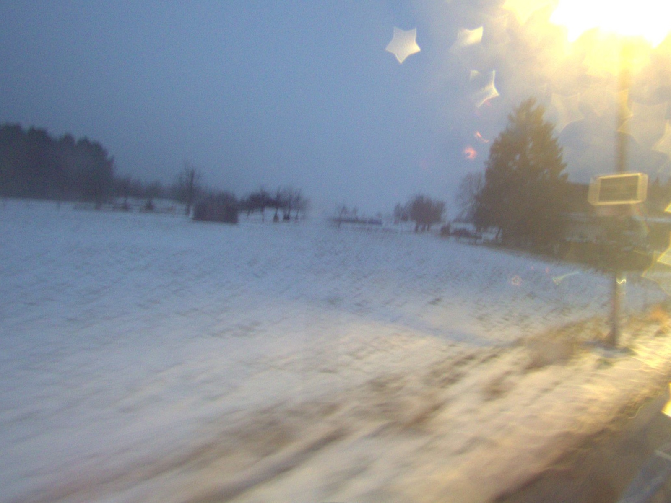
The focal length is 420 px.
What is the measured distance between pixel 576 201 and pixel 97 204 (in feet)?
255

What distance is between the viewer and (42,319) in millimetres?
7288

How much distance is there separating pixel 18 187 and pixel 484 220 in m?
62.8

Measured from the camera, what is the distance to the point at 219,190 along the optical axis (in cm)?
5971

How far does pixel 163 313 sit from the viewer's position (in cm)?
841

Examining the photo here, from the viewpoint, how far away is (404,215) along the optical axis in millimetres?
74525

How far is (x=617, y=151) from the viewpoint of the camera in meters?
6.50

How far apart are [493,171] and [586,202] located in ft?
40.2

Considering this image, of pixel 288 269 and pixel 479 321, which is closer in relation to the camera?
pixel 479 321

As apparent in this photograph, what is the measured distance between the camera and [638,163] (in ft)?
20.8

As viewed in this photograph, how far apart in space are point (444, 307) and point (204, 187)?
7041 cm

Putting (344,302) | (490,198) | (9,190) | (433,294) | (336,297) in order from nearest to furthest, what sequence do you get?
1. (344,302)
2. (336,297)
3. (433,294)
4. (490,198)
5. (9,190)

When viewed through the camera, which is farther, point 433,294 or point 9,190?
point 9,190

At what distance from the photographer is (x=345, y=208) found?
75624 millimetres

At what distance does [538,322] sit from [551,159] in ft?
146

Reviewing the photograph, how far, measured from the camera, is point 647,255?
30.9m

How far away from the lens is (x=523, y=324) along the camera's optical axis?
32.2 ft

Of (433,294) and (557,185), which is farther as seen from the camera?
(557,185)

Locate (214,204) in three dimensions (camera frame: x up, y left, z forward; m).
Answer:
(6.23, 16.55, 57.12)

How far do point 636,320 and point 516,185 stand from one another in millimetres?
45251

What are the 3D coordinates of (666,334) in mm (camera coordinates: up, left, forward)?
(-1462, -6061, 7654)

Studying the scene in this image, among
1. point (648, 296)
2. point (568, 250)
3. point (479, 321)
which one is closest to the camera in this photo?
point (479, 321)

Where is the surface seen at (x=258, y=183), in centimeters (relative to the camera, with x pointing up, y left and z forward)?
(1175, 1371, 7470)
